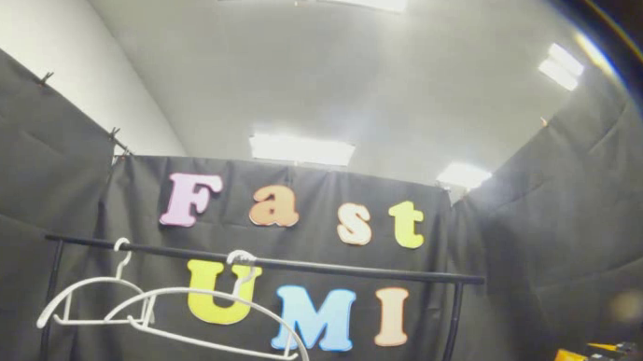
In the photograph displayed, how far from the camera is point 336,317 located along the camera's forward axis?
113.8 centimetres

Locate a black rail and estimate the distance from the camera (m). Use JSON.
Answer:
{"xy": [268, 262], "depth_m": 0.529}

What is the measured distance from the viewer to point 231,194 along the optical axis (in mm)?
1499

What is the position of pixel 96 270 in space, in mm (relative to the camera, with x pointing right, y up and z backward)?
(-983, -431, -984)

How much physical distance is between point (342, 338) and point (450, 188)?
1.015 m

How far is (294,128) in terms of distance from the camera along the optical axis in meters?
3.471

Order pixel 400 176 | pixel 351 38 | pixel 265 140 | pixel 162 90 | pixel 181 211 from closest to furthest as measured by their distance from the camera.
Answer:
pixel 181 211, pixel 351 38, pixel 162 90, pixel 265 140, pixel 400 176

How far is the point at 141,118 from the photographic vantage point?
2.351m

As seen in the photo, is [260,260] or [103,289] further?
[103,289]

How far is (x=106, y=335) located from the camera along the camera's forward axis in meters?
0.831

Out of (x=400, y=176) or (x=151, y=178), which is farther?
(x=400, y=176)

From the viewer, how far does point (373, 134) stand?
346.8 cm

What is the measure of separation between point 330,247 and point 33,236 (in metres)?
1.326

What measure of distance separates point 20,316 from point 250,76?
2.819 m

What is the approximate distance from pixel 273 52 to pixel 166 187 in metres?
1.771

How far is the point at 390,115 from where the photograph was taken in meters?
3.156

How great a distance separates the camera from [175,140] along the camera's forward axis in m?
3.213

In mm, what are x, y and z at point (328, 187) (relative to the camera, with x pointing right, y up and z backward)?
(35, -37, -1595)
